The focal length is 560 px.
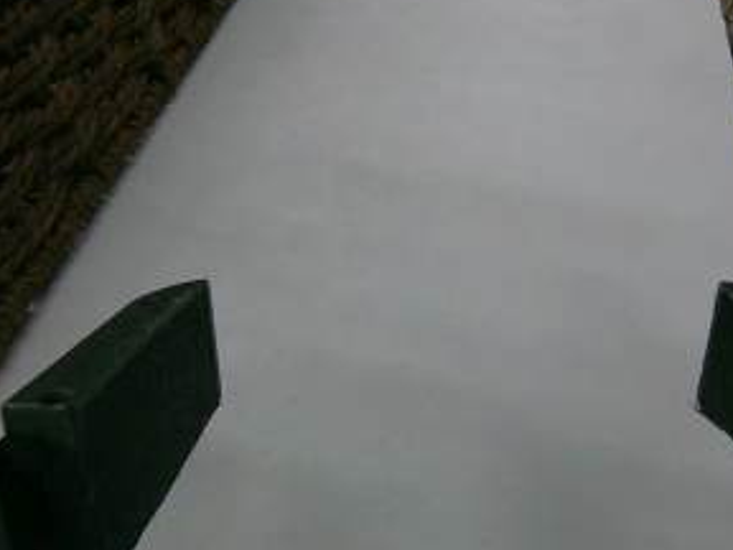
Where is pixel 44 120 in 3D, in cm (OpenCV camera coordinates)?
(-9.4, -4.5, 16.8)

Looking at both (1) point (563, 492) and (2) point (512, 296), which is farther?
(2) point (512, 296)

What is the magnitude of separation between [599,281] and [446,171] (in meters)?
0.07

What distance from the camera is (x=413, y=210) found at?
0.655 ft

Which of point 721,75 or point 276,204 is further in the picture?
point 721,75

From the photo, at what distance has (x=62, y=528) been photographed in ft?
0.21

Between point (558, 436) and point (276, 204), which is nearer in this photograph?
point (558, 436)

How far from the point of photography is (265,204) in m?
0.20

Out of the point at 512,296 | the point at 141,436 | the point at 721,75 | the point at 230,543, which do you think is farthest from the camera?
the point at 721,75

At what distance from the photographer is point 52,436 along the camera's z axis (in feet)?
0.20

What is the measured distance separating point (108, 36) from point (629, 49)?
0.22m

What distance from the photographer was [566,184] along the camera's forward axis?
0.678ft

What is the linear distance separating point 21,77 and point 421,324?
13.3 centimetres

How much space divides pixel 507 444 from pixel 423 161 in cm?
11.0

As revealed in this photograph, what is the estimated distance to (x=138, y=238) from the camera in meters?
0.19

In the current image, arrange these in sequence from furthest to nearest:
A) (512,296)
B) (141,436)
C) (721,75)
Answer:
(721,75)
(512,296)
(141,436)

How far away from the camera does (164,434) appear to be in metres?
0.08

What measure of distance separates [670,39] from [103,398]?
0.964 ft

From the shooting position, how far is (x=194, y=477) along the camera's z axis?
0.15m

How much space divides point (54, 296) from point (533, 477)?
0.15 metres

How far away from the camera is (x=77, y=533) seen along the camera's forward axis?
0.213 feet

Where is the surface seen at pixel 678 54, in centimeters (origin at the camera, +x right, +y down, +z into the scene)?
(15.0, -10.6, 25.2)

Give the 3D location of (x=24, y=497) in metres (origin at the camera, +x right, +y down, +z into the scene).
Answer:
(-0.037, 0.024, 0.063)
